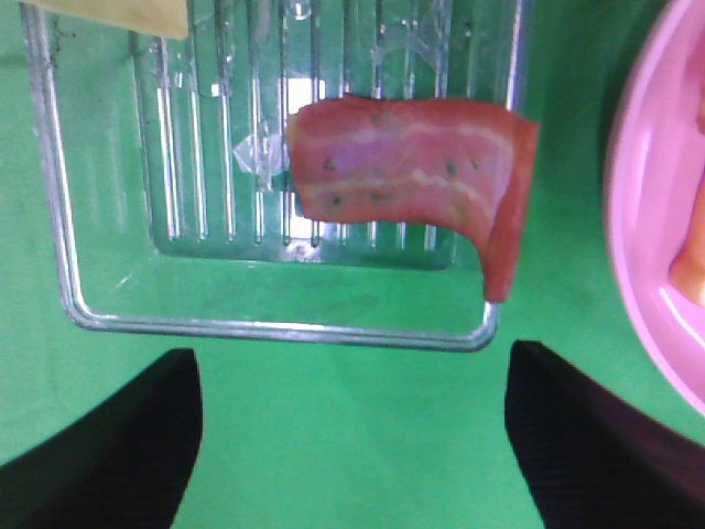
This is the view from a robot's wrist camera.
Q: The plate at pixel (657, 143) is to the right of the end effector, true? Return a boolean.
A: True
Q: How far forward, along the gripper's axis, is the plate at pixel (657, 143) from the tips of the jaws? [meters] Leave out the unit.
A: 0.079
